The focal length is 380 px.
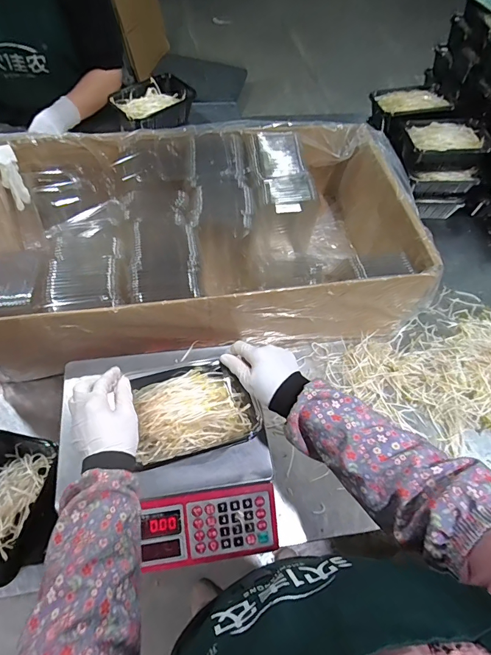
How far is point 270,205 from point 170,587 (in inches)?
46.60

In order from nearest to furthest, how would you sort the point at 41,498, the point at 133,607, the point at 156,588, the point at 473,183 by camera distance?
the point at 133,607
the point at 41,498
the point at 473,183
the point at 156,588

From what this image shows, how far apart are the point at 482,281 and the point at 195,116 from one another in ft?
2.60

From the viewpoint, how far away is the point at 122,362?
23.83 inches

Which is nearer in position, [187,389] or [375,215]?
[187,389]

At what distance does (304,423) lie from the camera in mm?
479

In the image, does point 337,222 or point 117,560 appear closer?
point 117,560

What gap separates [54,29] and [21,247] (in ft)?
1.90

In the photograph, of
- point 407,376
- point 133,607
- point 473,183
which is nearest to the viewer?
point 133,607

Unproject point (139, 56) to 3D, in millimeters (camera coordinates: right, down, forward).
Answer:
(-630, -1608, 2283)

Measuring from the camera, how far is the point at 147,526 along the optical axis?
0.52 meters

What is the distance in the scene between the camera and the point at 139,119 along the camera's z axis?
2.735 feet

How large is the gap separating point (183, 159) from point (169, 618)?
1.29 metres

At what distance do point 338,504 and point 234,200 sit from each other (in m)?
0.57

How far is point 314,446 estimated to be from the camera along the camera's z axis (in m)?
0.48

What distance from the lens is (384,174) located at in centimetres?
74.9

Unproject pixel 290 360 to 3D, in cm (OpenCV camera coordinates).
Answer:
(6.3, 4.6, 53.6)

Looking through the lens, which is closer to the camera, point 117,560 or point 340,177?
point 117,560

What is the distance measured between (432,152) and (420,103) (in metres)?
0.14

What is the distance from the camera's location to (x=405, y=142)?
86.2 centimetres

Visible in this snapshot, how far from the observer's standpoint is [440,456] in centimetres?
42.5

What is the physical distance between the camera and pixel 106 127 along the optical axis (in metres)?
1.04

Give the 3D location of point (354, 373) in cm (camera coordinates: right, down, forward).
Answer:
(20.8, 8.9, 73.6)
